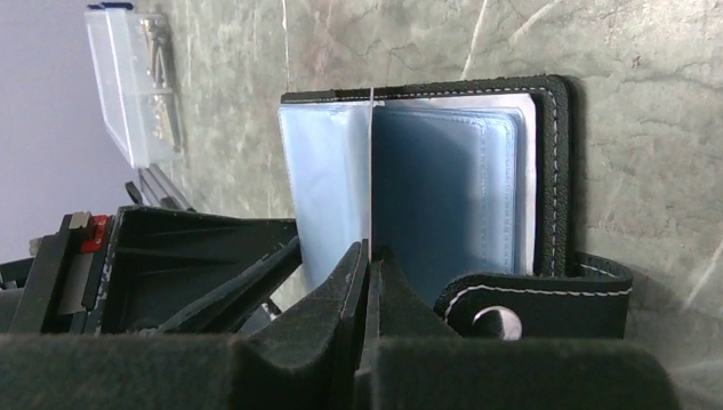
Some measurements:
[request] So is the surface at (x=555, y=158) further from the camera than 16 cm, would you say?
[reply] No
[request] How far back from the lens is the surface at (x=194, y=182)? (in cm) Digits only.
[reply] 45.9
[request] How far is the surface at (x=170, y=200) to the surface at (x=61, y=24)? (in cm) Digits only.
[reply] 28.7
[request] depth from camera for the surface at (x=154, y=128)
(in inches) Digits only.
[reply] 17.9
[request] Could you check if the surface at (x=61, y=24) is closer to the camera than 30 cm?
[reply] No
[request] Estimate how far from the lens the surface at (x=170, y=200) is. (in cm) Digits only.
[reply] 55.2
